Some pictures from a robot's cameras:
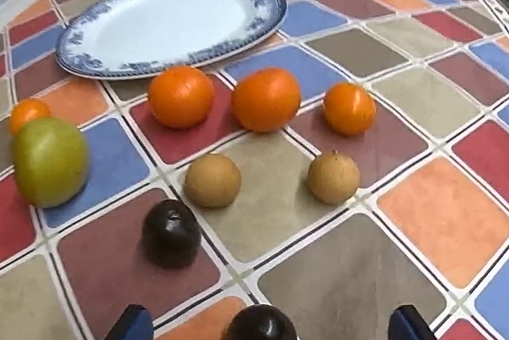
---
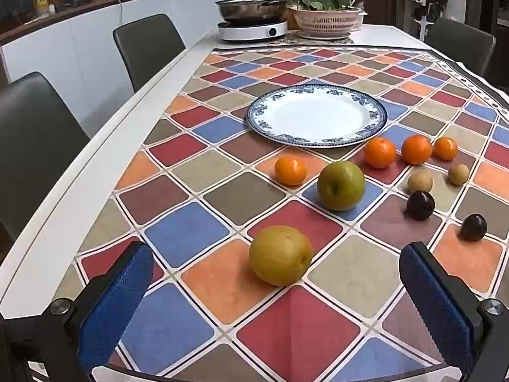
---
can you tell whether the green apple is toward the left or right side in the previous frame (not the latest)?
Left.

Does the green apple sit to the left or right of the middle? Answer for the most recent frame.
Right.

